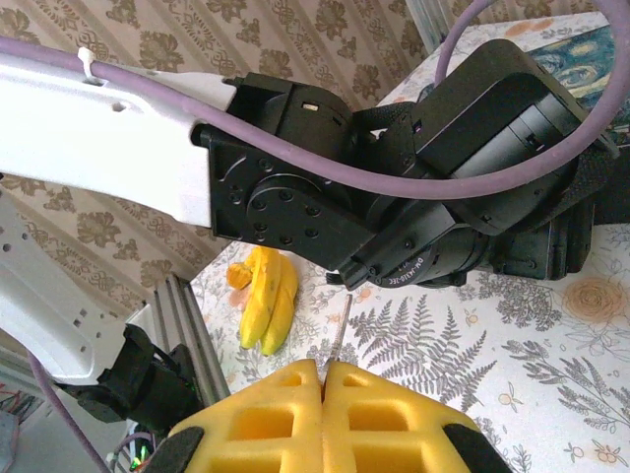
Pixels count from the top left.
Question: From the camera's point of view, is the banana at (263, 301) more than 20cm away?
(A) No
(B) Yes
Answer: B

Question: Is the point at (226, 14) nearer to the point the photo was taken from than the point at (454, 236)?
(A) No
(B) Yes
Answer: A

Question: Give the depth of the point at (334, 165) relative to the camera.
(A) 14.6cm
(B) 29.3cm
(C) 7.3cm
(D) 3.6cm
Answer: A

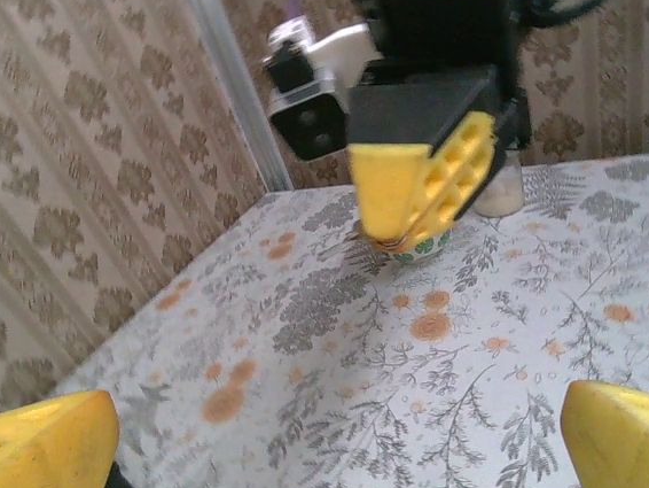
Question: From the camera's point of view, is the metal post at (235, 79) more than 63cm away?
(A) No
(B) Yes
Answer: B

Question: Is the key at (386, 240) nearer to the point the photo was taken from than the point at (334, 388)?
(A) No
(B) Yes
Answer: B

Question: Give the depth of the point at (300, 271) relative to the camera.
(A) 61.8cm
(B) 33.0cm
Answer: A

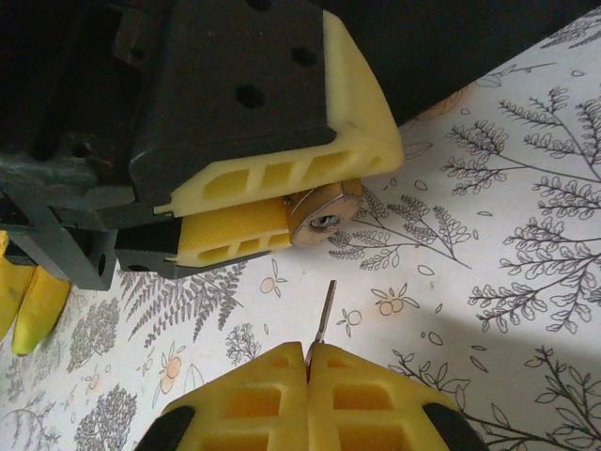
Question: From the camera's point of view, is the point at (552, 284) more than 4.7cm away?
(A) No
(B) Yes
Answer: B

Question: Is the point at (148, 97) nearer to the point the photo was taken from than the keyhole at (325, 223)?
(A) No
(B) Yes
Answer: B

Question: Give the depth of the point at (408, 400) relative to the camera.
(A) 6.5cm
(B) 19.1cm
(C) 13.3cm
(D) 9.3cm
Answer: A

